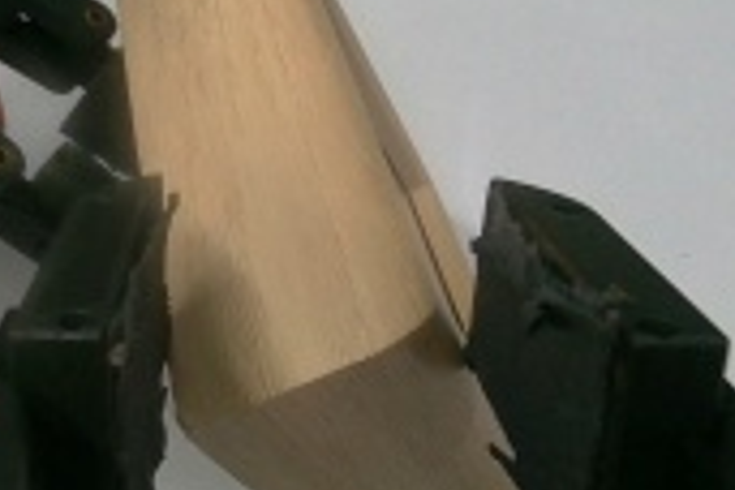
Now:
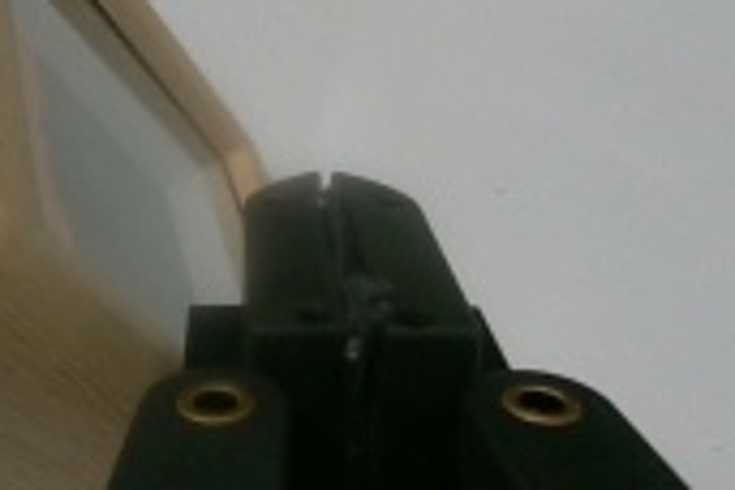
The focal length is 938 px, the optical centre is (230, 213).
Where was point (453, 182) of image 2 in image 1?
[640, 239]
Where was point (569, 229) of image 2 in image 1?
out of view
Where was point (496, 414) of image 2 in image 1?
on the gripper
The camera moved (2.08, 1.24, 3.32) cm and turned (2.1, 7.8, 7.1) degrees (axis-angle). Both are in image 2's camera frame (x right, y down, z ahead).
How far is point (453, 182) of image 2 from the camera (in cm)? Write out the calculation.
Same point in image 1: (640, 239)
Lens distortion: small
With the camera's turn undone = (640, 239) rotated by (-2.1, -7.8, -7.1) degrees = (498, 230)
Parallax in y = 230 − 182 = 48 px
Pixels from centre = 230 − 213 = 17 px
Depth = (focal length × move down − pixels from centre × move ahead) ÷ parallax = (938 × 1.24 − 17 × 3.32) ÷ 48 = (1163.12 − 56.44) ÷ 48 = 1106.68 ÷ 48 = 23.1 cm
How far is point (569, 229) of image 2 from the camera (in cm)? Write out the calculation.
Same point in image 1: out of view, so can't triangulate
Estimated depth ≈ 21.5 cm
